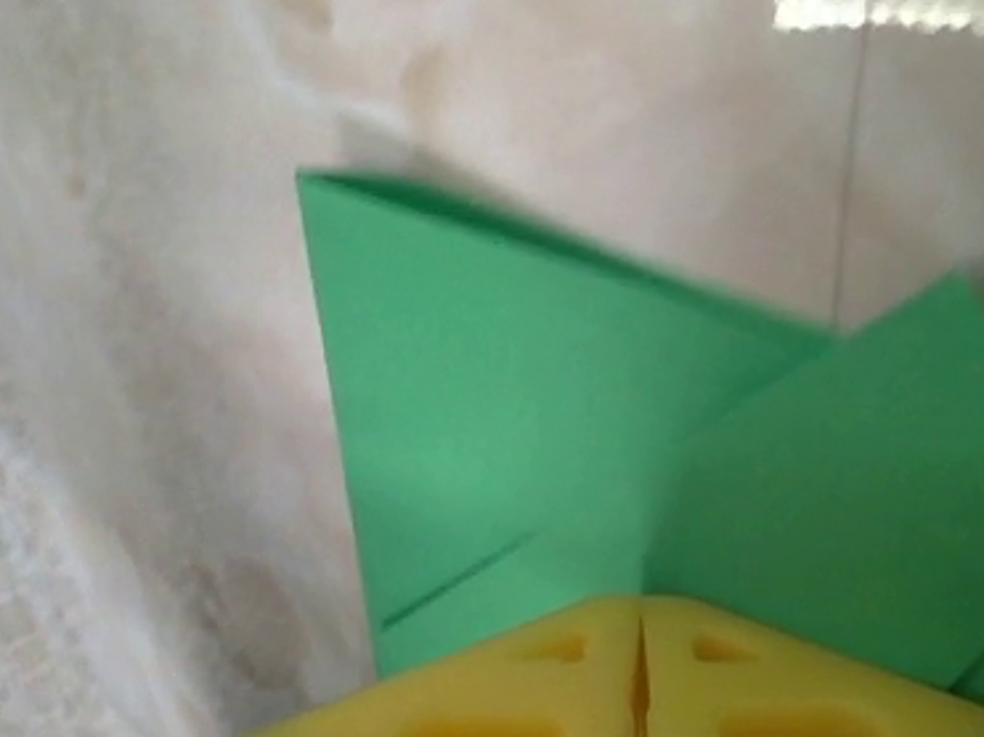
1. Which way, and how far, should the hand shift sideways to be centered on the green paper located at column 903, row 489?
0.7 in right
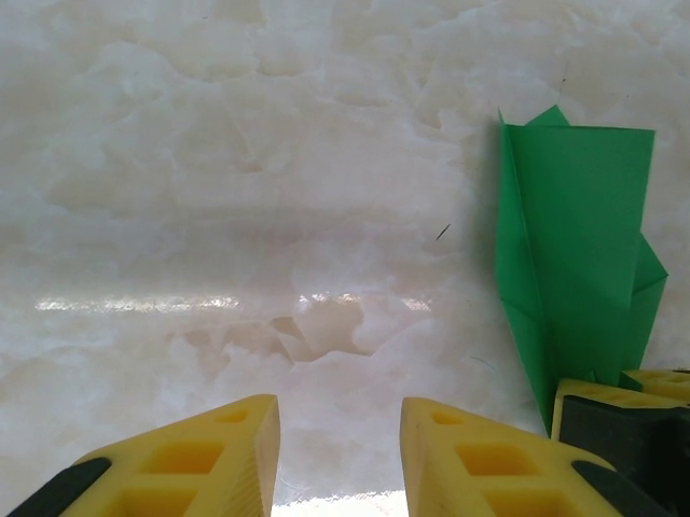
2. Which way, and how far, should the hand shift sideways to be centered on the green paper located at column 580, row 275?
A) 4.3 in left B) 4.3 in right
B
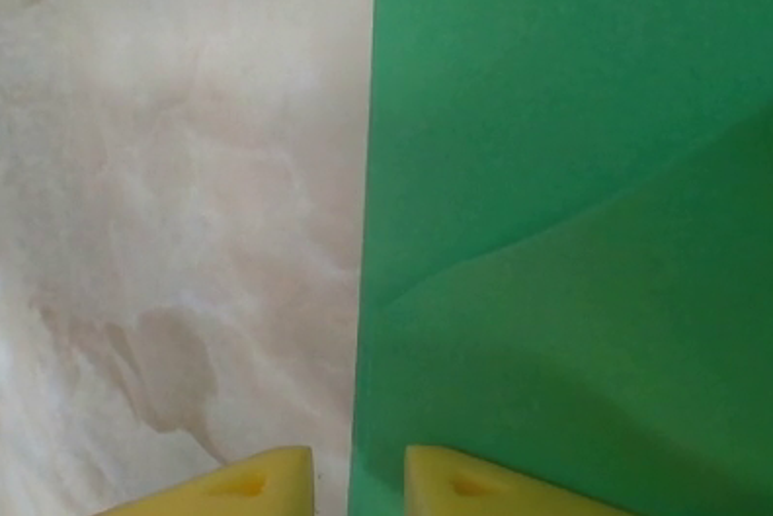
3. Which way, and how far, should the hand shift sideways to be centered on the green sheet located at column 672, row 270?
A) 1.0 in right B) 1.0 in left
A
